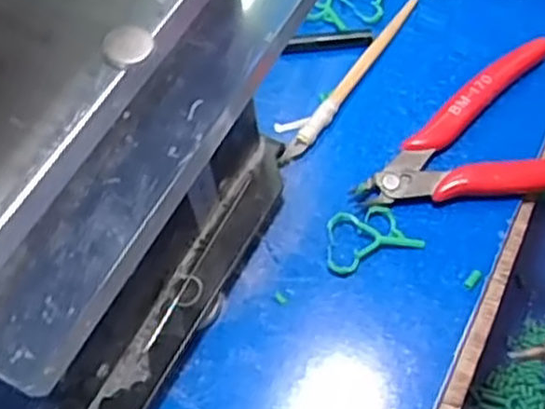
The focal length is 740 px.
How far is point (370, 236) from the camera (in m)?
0.31
